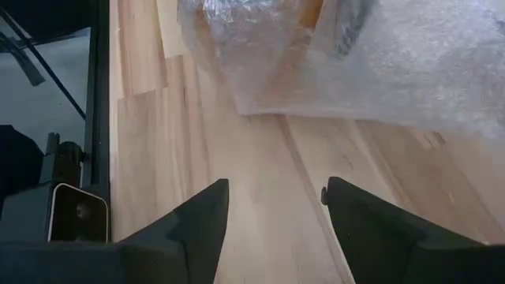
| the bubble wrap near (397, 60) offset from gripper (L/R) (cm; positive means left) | -11.7 |
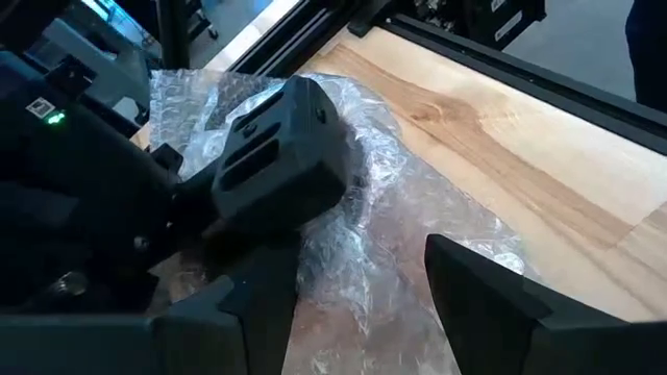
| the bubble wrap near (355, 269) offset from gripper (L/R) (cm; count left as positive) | 0.4 |
